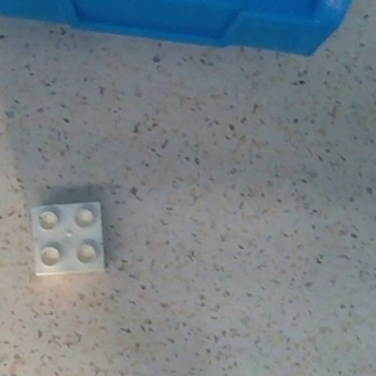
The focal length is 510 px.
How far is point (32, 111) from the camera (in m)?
0.250
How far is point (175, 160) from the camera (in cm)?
25.3
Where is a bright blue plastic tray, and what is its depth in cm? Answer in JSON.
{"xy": [115, 1], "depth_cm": 20.5}
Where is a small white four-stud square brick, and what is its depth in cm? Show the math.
Pixel: (69, 240)
Endpoints: (66, 204), (70, 272)
Size in pixels = sqrt((70 - 66)^2 + (272 - 204)^2) = 68 px
Actual size: about 3.1 cm
Distance from the camera = focal length * actual size / size in pixels = 510 * 3.1 / 68 = 23.2 cm
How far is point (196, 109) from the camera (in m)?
0.255
